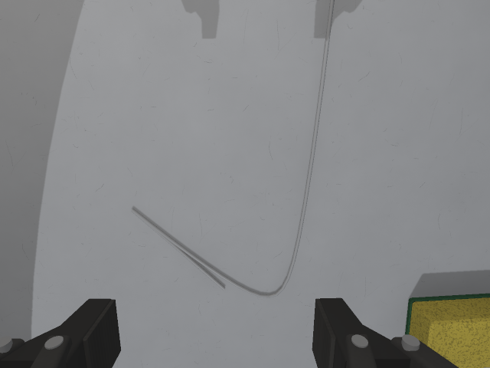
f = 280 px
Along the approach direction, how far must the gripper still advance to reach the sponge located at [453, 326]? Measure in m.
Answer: About 0.14 meters, forward only.
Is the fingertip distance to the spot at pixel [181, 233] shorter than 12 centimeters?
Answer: No.
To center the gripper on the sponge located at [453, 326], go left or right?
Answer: Should be right.
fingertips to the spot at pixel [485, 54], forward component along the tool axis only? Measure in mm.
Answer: Estimated 171 millimeters.
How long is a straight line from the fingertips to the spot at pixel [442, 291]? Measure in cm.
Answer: 30 centimeters away.
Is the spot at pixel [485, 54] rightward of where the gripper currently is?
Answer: Yes.
